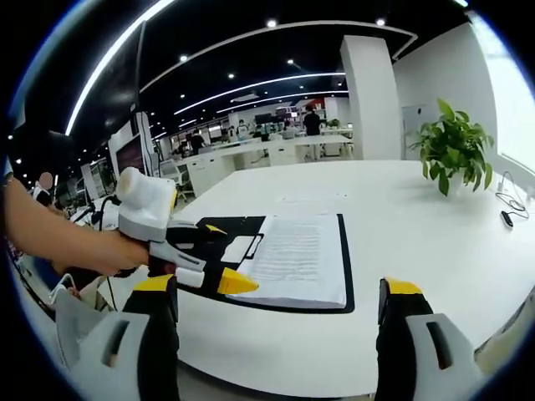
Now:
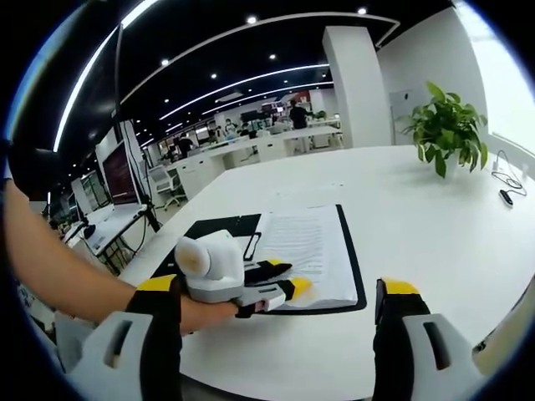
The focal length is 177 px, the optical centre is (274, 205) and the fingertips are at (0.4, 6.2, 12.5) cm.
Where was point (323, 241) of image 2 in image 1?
[321, 247]
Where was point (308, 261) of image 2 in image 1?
[304, 264]
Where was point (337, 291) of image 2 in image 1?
[329, 293]
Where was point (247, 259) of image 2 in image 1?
[248, 257]
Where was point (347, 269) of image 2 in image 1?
[340, 274]
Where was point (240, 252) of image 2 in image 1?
[242, 250]
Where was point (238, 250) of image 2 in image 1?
[240, 248]
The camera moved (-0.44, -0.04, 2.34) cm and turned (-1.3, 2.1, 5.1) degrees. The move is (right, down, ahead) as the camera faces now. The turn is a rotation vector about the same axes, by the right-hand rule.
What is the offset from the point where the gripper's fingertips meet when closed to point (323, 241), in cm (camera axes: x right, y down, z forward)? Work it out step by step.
In image 1: (321, 247)
Lens distortion: small
Corrected for the turn = (321, 247) rotated by (1.3, -2.1, -5.1) degrees = (317, 238)
Parallax in x = 317 - 323 = -6 px, too small to triangulate
Depth by eye ≈ 34.6 cm
Right of the camera ≈ 10.1 cm
Down from the camera ≈ 7.5 cm
Offset = (right, down, depth) - fingertips = (10.1, 7.5, 34.6) - (0.4, 6.2, 12.5) = (9.7, 1.3, 22.1) cm
Between the fingers? no
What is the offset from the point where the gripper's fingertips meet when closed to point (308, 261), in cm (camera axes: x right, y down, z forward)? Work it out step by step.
In image 1: (304, 264)
Lens distortion: small
Corrected for the turn = (304, 264) rotated by (1.3, -2.1, -5.1) degrees = (302, 257)
Parallax in x = 302 - 308 = -6 px, too small to triangulate
Depth by eye ≈ 30.6 cm
Right of the camera ≈ 6.1 cm
Down from the camera ≈ 10.3 cm
Offset = (right, down, depth) - fingertips = (6.1, 10.3, 30.6) - (0.4, 6.2, 12.5) = (5.7, 4.1, 18.1) cm
Between the fingers? no
